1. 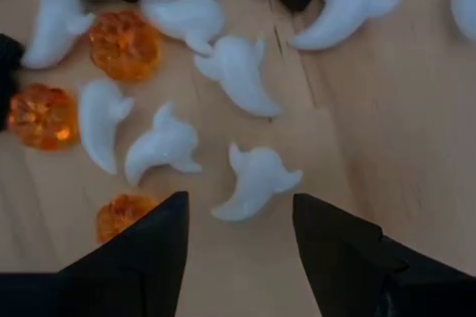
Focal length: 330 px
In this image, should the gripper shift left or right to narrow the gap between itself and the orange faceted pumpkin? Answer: Left.
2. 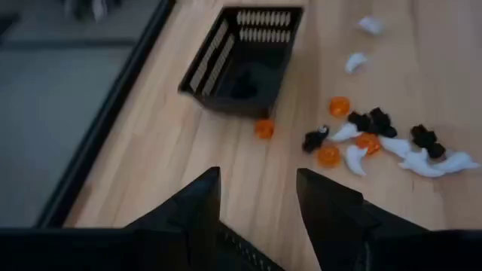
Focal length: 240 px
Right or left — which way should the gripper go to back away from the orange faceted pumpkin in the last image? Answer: Left.
